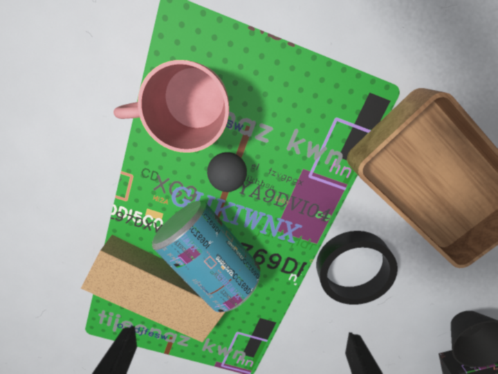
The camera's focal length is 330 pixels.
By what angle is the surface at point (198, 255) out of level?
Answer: 16°
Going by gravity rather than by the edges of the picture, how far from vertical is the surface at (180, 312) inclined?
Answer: 90°
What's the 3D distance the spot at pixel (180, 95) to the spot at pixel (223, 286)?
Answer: 20.3 cm
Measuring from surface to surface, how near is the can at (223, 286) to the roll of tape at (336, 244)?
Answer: 7.5 cm
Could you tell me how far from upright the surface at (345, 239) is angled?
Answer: 0°
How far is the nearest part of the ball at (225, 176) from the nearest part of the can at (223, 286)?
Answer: 2.0 cm
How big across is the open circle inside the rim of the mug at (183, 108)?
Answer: 7.1 cm
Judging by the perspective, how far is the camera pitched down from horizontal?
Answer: 68°
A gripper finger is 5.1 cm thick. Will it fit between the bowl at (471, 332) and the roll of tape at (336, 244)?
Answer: yes
